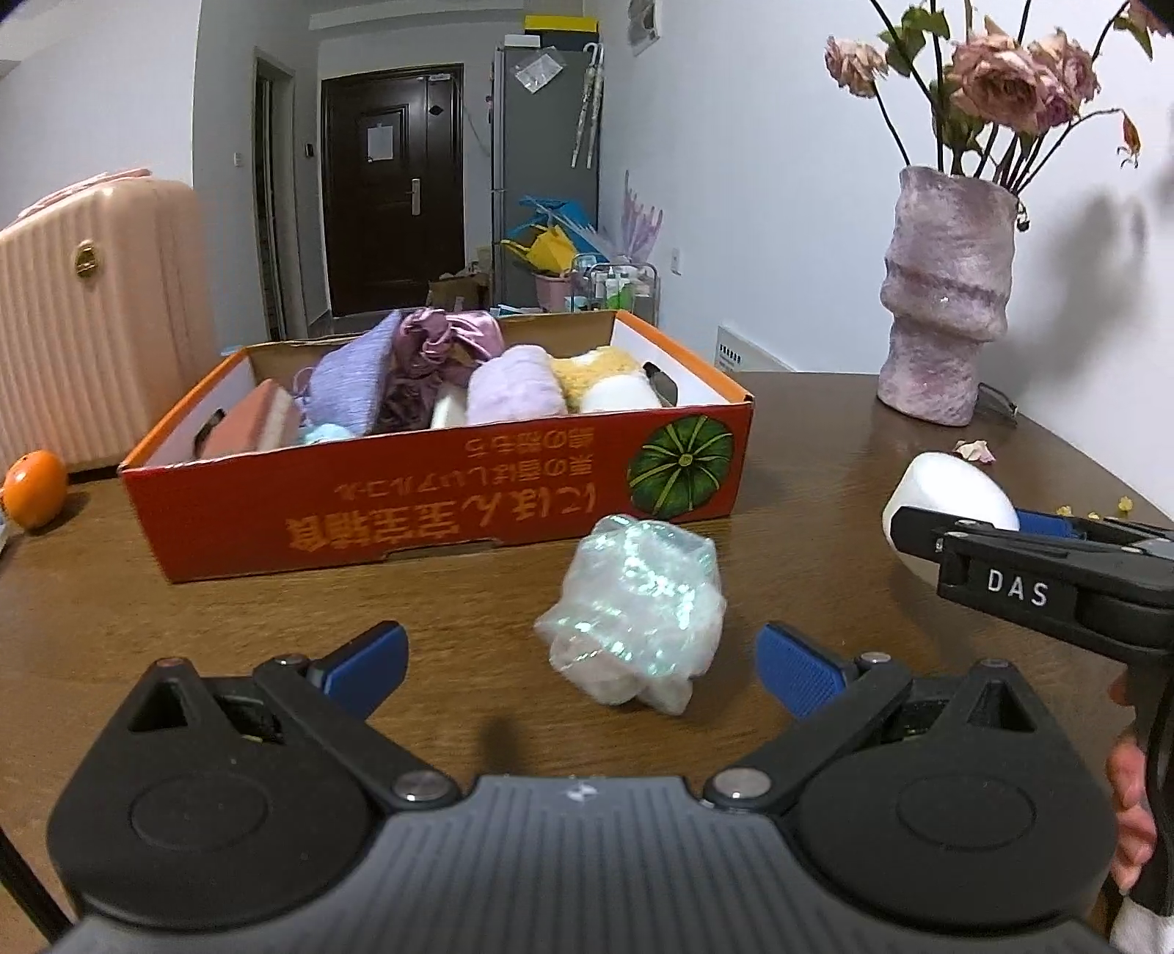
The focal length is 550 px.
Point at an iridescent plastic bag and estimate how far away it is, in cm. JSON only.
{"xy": [633, 627], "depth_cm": 16.1}
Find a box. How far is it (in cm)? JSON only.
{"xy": [527, 481], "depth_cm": 25.4}
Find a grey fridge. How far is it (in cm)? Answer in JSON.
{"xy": [532, 124], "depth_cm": 231.4}
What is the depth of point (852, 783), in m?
0.055
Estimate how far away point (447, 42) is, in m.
3.134
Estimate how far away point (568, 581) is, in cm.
18.6
